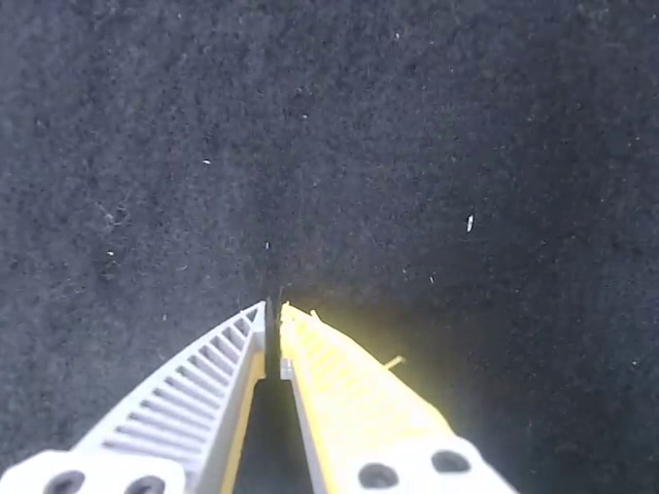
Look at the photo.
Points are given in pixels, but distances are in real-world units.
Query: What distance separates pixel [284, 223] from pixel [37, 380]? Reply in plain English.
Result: Best guess: 8.0 centimetres.
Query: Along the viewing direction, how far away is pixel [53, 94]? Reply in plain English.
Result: About 13.0 centimetres from the camera.
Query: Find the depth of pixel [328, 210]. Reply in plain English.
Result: I'd say 13.2 centimetres.
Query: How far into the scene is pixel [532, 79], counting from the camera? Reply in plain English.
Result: The camera is 13.4 centimetres from pixel [532, 79].
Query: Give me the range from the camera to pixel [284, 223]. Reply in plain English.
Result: Around 13.1 centimetres.
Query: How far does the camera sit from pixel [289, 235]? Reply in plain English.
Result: Its depth is about 13.1 centimetres.
